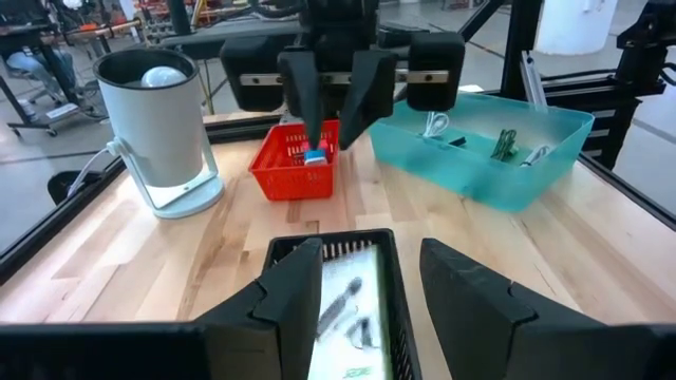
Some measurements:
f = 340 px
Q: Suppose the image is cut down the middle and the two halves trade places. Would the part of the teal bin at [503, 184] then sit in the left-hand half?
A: yes
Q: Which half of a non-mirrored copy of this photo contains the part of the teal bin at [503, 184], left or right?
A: right
